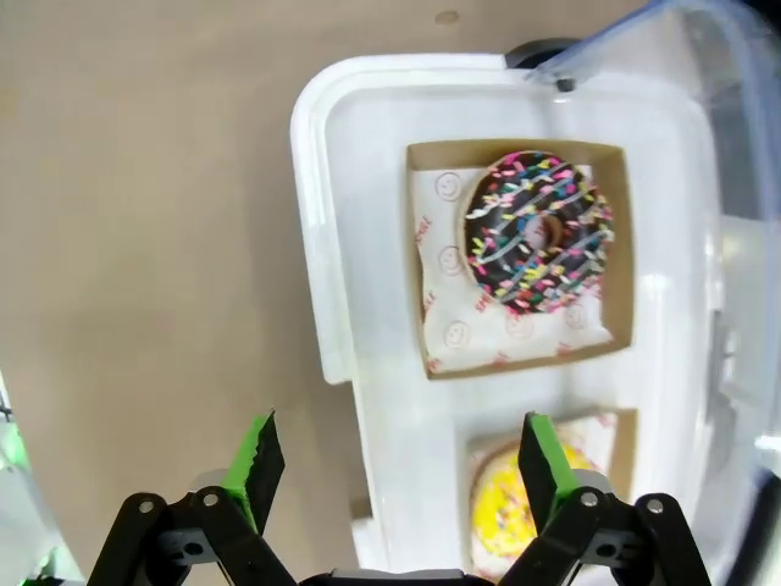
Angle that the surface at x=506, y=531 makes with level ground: 1 degree
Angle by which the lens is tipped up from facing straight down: 11 degrees
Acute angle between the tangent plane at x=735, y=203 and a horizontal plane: 65 degrees
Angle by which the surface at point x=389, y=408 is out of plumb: 84 degrees
